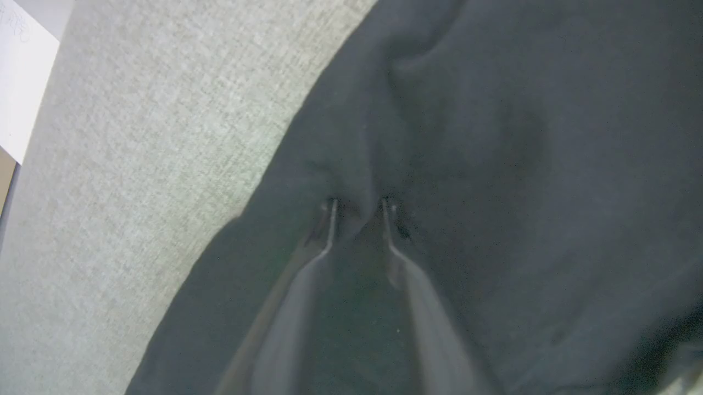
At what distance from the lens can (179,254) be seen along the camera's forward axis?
0.351 ft

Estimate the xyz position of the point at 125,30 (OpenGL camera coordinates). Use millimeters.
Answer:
(-76, 54, -89)

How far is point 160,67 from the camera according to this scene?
8.9 cm

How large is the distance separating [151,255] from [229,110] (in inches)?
2.72

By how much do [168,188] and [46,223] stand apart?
6.9 centimetres

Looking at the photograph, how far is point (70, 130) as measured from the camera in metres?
0.101

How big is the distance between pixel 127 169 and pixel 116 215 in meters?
0.021

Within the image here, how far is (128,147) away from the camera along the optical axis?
98mm

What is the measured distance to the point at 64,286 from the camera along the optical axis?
119 millimetres

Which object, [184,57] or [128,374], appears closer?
[184,57]

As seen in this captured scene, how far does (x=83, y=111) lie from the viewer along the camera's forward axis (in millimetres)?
99

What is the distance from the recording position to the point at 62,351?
5.13 inches

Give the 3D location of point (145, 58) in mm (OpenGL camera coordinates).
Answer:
(-68, 44, -89)

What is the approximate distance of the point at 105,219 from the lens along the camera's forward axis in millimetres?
107

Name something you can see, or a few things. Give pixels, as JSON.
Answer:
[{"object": "black cloth", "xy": [494, 164]}]

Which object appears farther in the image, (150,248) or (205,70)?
(150,248)

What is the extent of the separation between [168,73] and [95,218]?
0.228ft

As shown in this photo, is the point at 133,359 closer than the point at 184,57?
No
